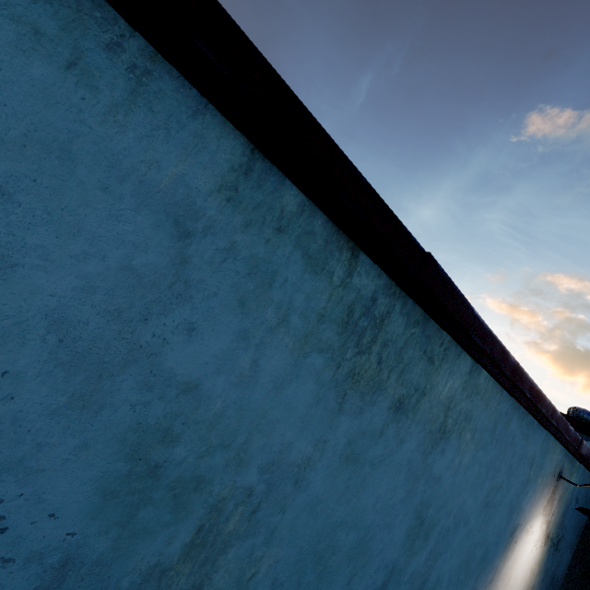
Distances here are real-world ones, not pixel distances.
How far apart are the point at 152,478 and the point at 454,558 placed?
347 centimetres

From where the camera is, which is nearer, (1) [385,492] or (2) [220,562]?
(2) [220,562]

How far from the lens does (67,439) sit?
113 cm

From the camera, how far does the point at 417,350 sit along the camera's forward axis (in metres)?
2.15

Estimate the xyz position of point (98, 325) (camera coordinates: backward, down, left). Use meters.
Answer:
(-1.11, 0.12, 0.74)

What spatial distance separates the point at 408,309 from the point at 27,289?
198cm

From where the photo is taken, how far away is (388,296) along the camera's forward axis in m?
1.90

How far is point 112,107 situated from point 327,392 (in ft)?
5.46

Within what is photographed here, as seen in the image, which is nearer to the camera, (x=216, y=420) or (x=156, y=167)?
(x=156, y=167)

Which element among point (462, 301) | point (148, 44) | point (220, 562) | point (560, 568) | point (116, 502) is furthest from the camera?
point (560, 568)

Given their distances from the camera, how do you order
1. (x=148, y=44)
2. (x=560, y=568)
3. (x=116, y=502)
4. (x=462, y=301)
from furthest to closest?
(x=560, y=568) → (x=462, y=301) → (x=116, y=502) → (x=148, y=44)

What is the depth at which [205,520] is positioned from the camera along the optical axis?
58.7 inches

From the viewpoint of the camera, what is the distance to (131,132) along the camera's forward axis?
3.49ft

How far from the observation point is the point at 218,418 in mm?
1434

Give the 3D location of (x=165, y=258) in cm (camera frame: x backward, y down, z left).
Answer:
(-119, -15, 52)

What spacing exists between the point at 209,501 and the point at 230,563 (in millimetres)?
459

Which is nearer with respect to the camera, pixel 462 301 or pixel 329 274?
pixel 329 274

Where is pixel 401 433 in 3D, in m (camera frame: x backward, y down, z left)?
(-2.22, 1.05, -0.80)

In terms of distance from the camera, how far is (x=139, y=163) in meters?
1.09

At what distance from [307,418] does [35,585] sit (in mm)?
1297

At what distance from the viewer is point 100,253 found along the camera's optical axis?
1078mm

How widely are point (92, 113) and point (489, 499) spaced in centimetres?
467

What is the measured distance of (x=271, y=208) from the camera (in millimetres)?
1389
